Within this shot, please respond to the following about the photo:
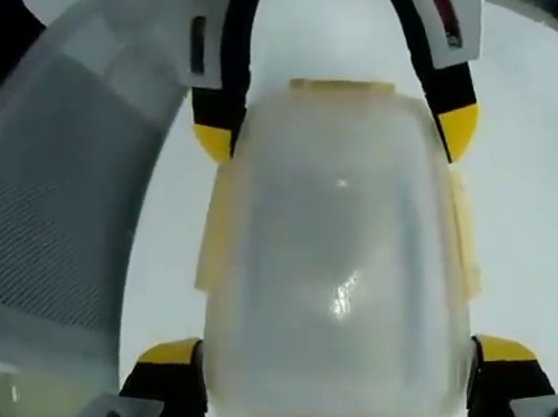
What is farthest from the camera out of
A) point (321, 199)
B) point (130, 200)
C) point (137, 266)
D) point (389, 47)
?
point (389, 47)

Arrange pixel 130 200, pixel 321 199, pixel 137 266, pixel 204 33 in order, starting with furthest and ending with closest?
pixel 130 200 → pixel 137 266 → pixel 321 199 → pixel 204 33

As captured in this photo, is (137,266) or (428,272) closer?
(428,272)

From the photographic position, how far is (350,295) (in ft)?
0.421

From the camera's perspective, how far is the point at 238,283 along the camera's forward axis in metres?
0.140

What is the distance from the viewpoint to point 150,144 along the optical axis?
0.861 ft

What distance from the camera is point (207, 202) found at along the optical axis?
0.708 feet

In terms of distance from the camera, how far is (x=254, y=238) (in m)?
0.149

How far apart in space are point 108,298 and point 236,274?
0.467 feet

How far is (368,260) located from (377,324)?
33mm

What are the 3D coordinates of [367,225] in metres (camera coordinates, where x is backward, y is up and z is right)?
(-0.142, -0.009, 0.047)

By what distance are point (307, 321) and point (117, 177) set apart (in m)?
0.215

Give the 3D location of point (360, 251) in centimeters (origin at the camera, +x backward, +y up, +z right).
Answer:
(-13.7, -2.2, 4.2)

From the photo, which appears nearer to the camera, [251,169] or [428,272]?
[428,272]

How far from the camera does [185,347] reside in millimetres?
94

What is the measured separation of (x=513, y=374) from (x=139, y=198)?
0.294m

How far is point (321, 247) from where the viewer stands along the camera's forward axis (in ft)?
0.466

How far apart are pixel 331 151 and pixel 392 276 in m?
0.082

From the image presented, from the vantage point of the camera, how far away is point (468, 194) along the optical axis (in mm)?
180

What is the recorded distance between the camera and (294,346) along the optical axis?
4.80 inches

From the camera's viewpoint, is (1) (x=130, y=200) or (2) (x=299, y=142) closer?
(2) (x=299, y=142)

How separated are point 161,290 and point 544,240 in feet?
1.030

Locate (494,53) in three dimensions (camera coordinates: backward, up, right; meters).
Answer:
(-0.258, 0.232, 0.296)
